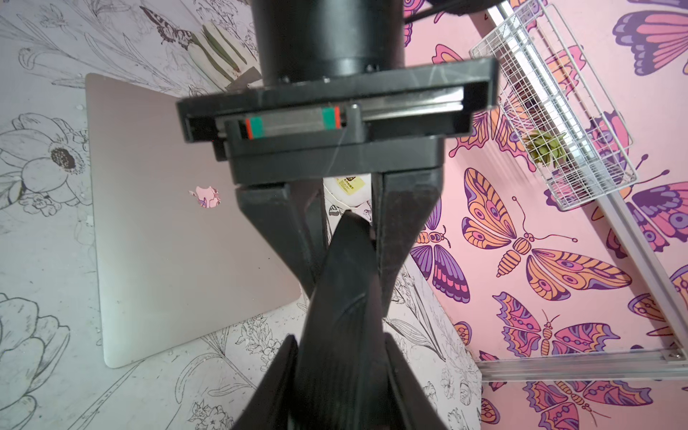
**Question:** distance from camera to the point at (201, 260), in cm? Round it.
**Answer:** Approximately 29 cm

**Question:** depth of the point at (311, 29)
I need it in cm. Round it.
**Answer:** Approximately 7 cm

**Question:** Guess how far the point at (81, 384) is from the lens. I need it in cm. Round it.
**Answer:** Approximately 20 cm

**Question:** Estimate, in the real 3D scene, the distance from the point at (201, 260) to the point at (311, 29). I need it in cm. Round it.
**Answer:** Approximately 29 cm

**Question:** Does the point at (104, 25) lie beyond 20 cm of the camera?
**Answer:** Yep

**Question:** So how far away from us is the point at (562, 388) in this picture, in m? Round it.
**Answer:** Approximately 0.57 m

